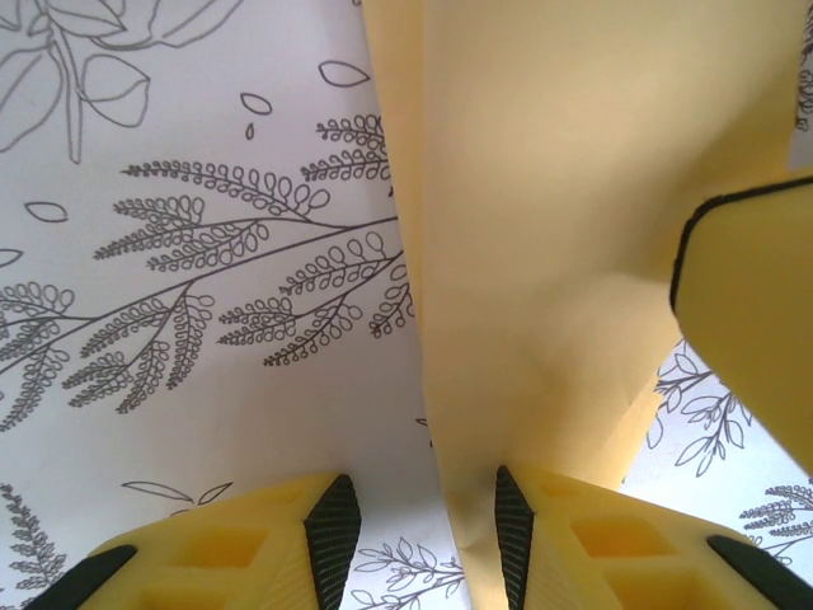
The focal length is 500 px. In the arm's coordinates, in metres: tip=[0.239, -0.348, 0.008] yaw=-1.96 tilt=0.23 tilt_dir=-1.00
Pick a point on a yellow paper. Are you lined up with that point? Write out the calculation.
Yellow paper: at (586, 121)
Spot straight below the gripper: (420, 486)
Offset right in the image ≈ 0.025 m
Offset up in the image ≈ 0.064 m
Image right, in the arm's axes = (cos(yaw), sin(yaw)) = (cos(-1.96), sin(-1.96)) = (-0.379, -0.925)
Image up, in the arm's axes = (-sin(yaw), cos(yaw)) = (0.925, -0.379)
Move = offset right × image right + offset up × image up = 0.025 × (-0.379, -0.925) + 0.064 × (0.925, -0.379) = (0.050, -0.047) m
Goal = tip + move = (0.239, -0.348) + (0.050, -0.047) = (0.289, -0.395) m
Distance to move = √(0.050² + (-0.047)²) = 0.069 m
Lined up (within 0.02 m)? 0.069 ≥ 0.02, so no
